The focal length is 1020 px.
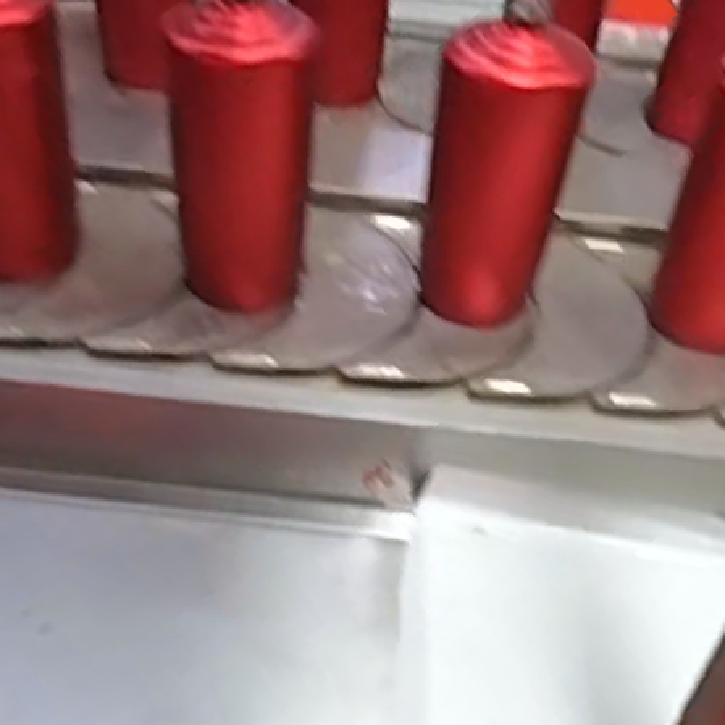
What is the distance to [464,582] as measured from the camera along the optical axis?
0.531 metres

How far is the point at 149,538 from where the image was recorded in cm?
54.2

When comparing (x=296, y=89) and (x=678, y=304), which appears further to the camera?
(x=678, y=304)

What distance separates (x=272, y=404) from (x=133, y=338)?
10.0 cm

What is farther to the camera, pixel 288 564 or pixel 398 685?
pixel 288 564

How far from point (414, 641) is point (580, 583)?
10.1 centimetres

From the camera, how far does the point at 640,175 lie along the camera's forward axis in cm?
79.4

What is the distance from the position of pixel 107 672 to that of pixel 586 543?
266 mm

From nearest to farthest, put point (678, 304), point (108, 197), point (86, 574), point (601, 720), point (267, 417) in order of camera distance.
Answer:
point (601, 720), point (86, 574), point (267, 417), point (678, 304), point (108, 197)

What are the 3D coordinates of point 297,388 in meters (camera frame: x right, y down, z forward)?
(-0.037, 0.015, 0.584)

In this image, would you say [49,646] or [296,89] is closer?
[49,646]

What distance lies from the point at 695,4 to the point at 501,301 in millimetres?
302

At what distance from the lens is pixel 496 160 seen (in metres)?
0.597

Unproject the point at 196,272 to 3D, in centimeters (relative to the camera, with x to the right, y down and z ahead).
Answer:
(-10.4, -5.6, 64.1)

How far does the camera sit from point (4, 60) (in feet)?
1.861

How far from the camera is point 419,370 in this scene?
60.7 cm

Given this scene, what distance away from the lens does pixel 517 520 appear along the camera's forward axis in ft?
1.873

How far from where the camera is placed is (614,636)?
0.505 meters

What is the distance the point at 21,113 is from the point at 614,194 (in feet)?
1.396

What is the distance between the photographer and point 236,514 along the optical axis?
1.851ft

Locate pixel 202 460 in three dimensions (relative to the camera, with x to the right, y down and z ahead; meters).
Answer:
(-0.091, 0.056, 0.574)

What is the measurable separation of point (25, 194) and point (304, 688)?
12.96 inches

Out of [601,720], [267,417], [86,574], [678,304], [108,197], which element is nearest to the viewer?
[601,720]
